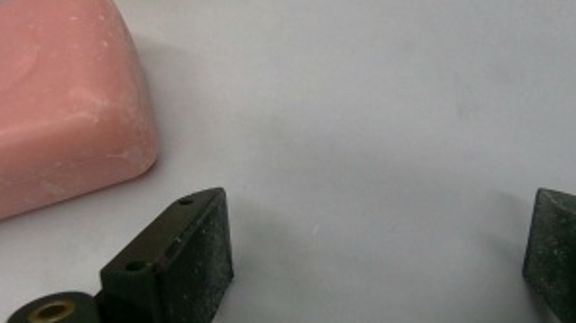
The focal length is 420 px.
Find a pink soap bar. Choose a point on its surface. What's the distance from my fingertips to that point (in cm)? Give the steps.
Where the fingertips would meet: at (376, 225), depth ≈ 11.2 cm
Pink soap bar: at (47, 134), depth ≈ 9.1 cm
Forward = object depth - fingertip depth = 9.1 - 11.2 = -2.1 cm
Right of the fingertips ≈ -7.4 cm
Down from the fingertips ≈ -2.1 cm
Distance = √(forward² + right² + down²) = √((-2.1)² + (-7.4)² + (-2.1)²) = 8.0 cm
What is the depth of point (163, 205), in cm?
11.2
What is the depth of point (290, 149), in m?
0.121
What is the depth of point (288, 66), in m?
0.135
